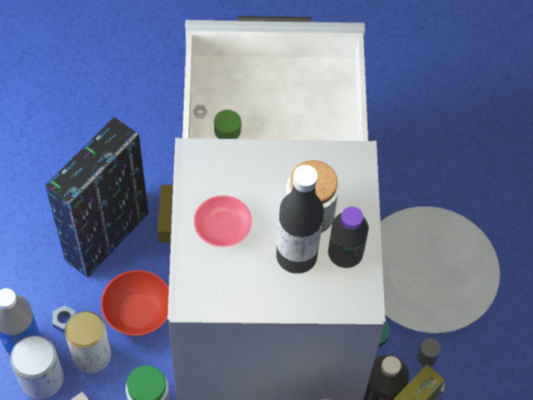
The nut seen at (59, 314) is at a depth of 216cm.
Of the spot at (386, 262) and the bowl seen at (222, 221), the shallower in depth is the bowl seen at (222, 221).
The bottle seen at (300, 223) sits 165cm from the camera.
The distance from the bottle seen at (300, 223) to the nut seen at (59, 314) is 68cm.
From the viewpoint of this photo, the spot at (453, 208) is 230cm away.
